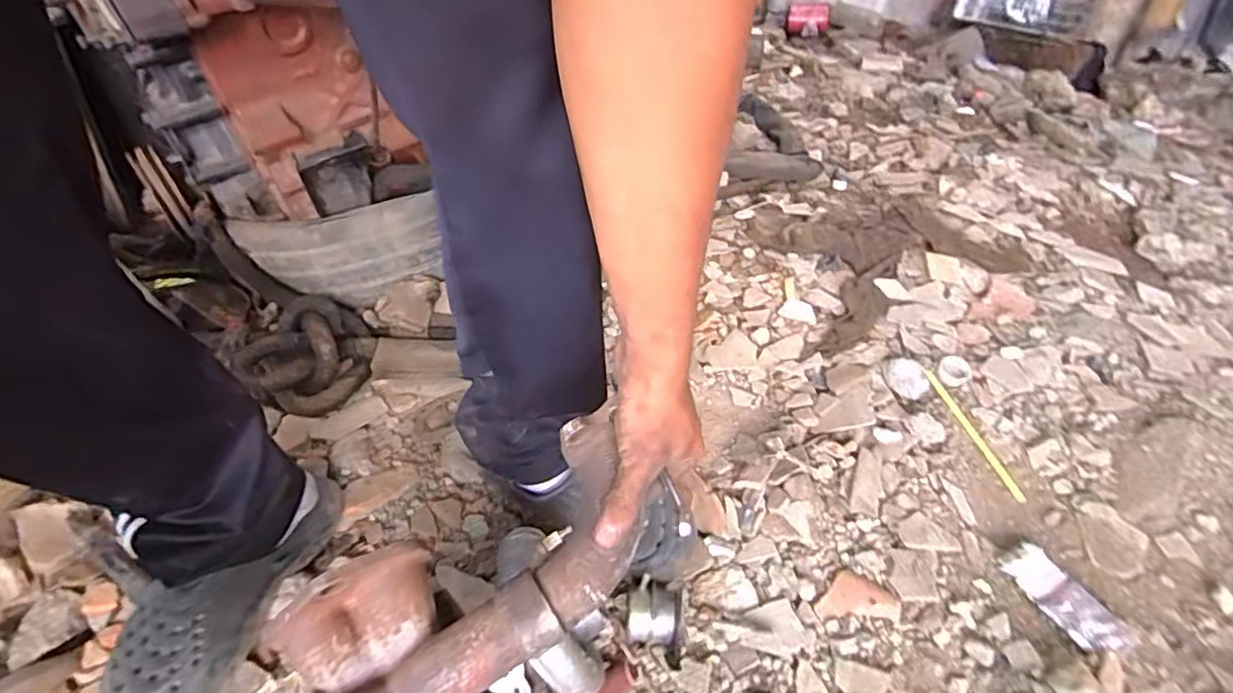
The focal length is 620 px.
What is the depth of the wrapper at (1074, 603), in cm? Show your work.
Edges: (1014, 551), (1118, 650)
Real size ≈ 14.8 cm
Size in pixels = √((1118 − 1014)² + (650 − 551)²) = 144 px
Depth = focal length × real size / size in pixels = 620 × 14.8 / 144 = 63.7 cm
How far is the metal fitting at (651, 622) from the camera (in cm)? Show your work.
Edges: (677, 589), (672, 668)
Real size ≈ 7.6 cm
Size in pixels = √((677 − 672)² + (668 − 589)²) = 79 px
Depth = focal length × real size / size in pixels = 620 × 7.6 / 79 = 59.6 cm
